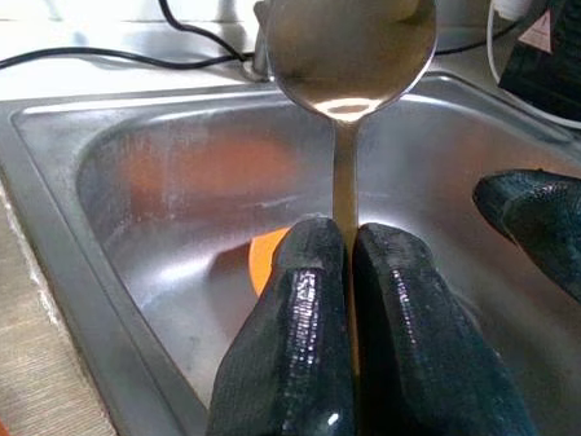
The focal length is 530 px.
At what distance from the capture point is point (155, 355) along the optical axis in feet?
0.757

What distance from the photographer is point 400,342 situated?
6.5 cm

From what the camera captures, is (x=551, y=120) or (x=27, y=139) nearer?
(x=27, y=139)

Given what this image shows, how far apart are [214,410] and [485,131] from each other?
584 mm

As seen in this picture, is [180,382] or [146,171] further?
[146,171]

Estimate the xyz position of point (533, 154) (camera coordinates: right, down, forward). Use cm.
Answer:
(26.3, -6.8, 55.9)

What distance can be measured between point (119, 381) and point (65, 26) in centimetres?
35.4

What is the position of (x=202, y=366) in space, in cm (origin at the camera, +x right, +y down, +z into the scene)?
(-7.5, 12.7, 45.0)

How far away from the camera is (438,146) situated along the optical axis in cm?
61.1

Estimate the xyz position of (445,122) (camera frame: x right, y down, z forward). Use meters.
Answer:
(0.179, -0.110, 0.598)

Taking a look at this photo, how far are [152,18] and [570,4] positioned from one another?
1.484 ft

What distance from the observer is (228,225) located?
21.26 inches

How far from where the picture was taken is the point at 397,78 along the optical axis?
0.417 feet

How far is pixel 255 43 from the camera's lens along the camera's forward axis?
1.806 feet

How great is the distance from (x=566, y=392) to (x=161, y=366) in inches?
17.42

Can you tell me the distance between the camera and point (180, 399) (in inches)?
8.43

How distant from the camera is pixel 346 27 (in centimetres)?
13.4

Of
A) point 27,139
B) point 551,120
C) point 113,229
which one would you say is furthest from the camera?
point 551,120

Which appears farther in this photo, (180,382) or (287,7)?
(180,382)

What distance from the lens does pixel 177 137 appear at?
44.6cm

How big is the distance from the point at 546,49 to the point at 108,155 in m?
0.506

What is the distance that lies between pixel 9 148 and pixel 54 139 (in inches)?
1.21

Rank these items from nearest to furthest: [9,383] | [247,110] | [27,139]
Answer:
[9,383], [27,139], [247,110]
